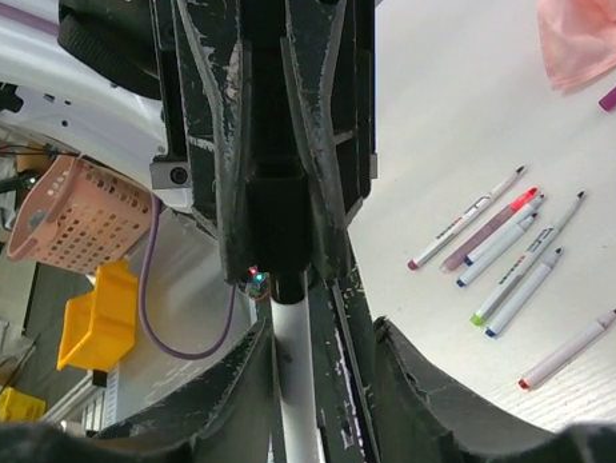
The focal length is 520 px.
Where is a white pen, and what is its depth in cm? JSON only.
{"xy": [483, 203], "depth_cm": 46.3}
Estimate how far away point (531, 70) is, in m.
0.485
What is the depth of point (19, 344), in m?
4.063
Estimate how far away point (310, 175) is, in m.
0.104
